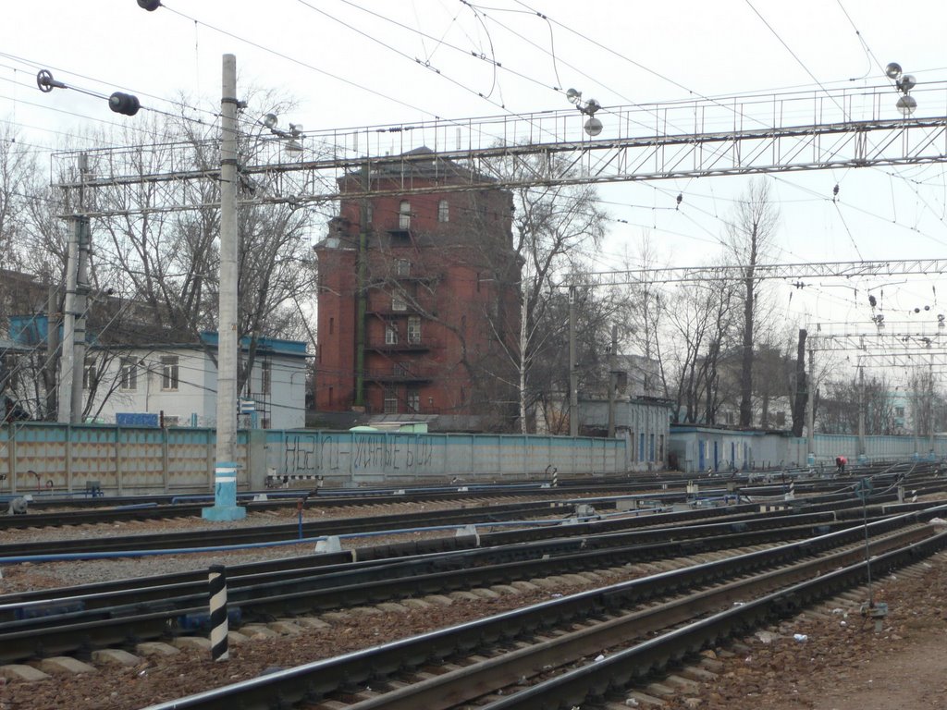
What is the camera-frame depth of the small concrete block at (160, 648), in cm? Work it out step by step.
Edges: (135, 649), (179, 650)
Physical size parallel to the image plane ≈ 35.6 cm
Size in pixels = √((179 − 135)² + (650 − 649)²) = 44 px
Focal length ≈ 1070 px
Depth = focal length × physical size ÷ size in pixels = 1070 × 35.6 ÷ 44 = 865.7 cm
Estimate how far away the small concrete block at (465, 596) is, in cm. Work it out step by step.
Edges: (450, 597), (479, 595)
Physical size parallel to the image plane ≈ 32.0 cm
Size in pixels = √((479 − 450)² + (597 − 595)²) = 29 px
Depth = focal length × physical size ÷ size in pixels = 1070 × 32.0 ÷ 29 = 1180.7 cm
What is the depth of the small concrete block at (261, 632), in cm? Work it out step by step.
Edges: (241, 633), (280, 633)
Physical size parallel to the image plane ≈ 35.3 cm
Size in pixels = 280 − 241 = 39 px
Depth = focal length × physical size ÷ size in pixels = 1070 × 35.3 ÷ 39 = 968.5 cm
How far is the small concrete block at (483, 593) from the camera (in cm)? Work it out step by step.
Edges: (472, 593), (499, 593)
Physical size parallel to the image plane ≈ 30.6 cm
Size in pixels = 499 − 472 = 27 px
Depth = focal length × physical size ÷ size in pixels = 1070 × 30.6 ÷ 27 = 1212.7 cm
